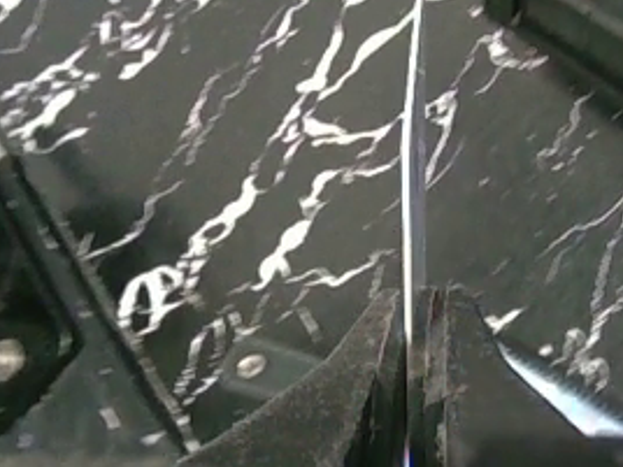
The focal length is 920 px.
Q: Hey, which is nearer the camera, the surface at <56, 412> or the surface at <540, 1>?
A: The surface at <540, 1>
Q: How far from the camera would you say the surface at <614, 286> is? Use centimeters.
A: 30.0cm
Q: How much distance separates the camera from the surface at <319, 161>? Use centimeters.
A: 38.5cm
Q: Judging by depth only, is the surface at <377, 391> nearer to the viewer than the surface at <252, 112>? (Y/N)
A: Y
Q: Report the depth value at the surface at <333, 194>. Use centimeters.
A: 37.7cm
